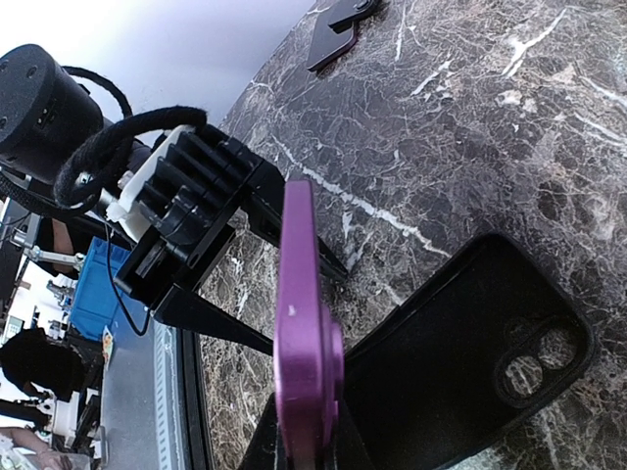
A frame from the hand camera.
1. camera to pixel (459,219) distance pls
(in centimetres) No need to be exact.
Approximately 16 centimetres.
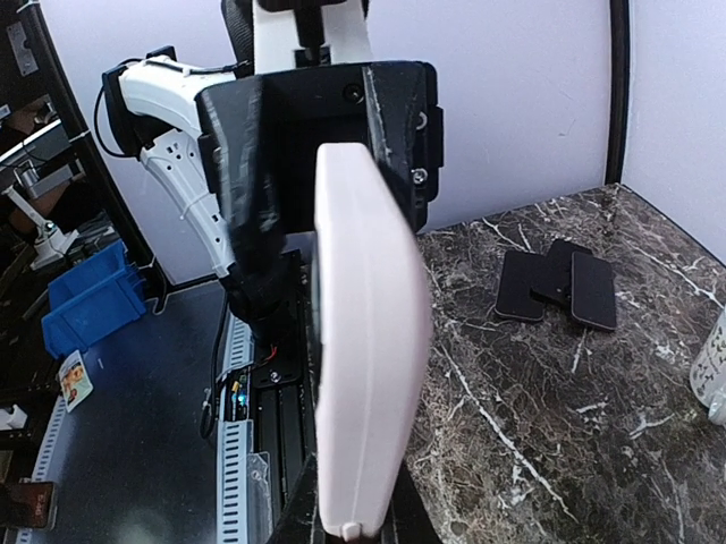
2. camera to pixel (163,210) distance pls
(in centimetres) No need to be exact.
Approximately 66 centimetres.
